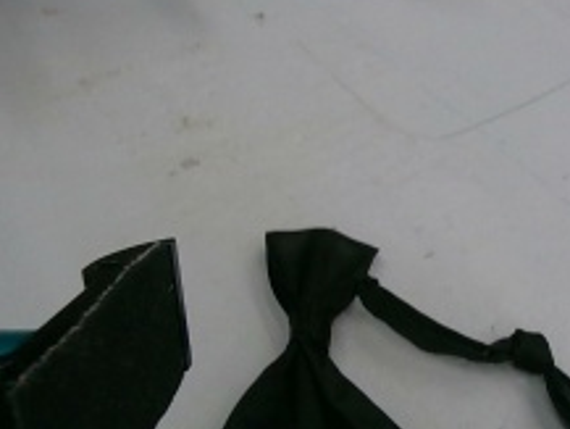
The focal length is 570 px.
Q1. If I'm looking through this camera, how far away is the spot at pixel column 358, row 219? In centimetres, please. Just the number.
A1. 26.0

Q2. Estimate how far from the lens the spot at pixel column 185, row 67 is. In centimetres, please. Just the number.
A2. 35.5

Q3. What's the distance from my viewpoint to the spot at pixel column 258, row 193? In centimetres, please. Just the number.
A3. 27.7

